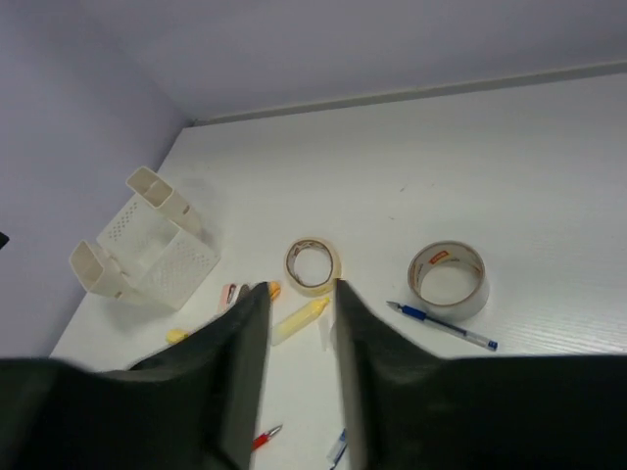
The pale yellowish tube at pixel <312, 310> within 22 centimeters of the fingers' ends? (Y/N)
N
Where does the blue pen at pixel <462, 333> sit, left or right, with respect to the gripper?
right
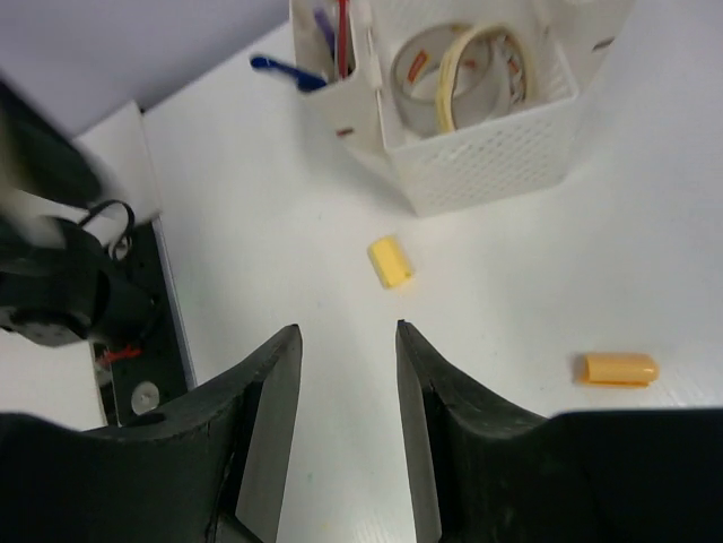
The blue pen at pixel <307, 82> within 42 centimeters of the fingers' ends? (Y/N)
Y
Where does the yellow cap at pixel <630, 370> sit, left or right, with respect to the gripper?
right
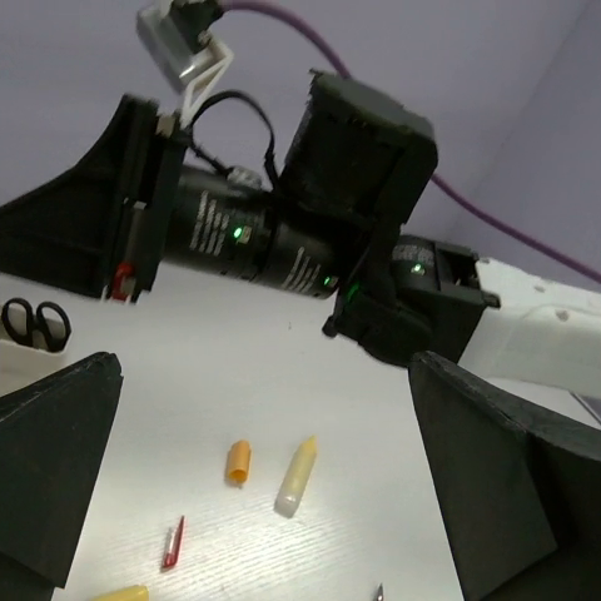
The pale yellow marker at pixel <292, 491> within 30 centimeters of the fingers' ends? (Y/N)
N
